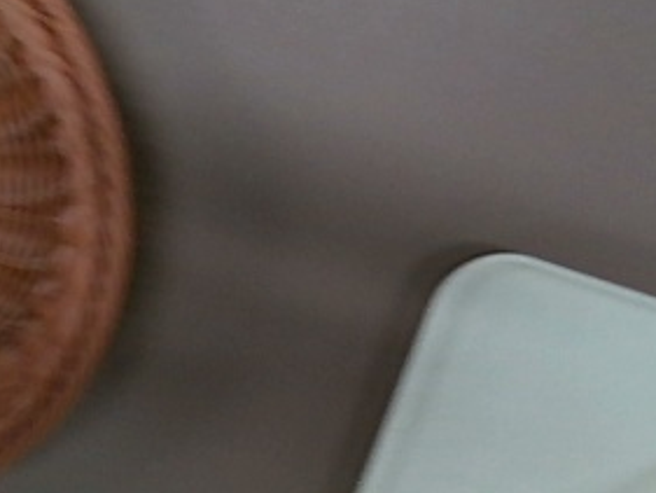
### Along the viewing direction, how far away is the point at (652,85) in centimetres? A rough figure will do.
Estimated at 41 centimetres.

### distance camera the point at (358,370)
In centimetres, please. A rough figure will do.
Depth: 44 centimetres.

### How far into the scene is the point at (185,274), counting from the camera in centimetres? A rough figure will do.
42 centimetres from the camera.

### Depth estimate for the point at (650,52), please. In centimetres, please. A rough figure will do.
It's about 40 centimetres away.

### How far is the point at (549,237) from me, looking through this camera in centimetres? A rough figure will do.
I'd estimate 42 centimetres.

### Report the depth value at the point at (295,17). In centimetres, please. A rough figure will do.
It's about 40 centimetres away.

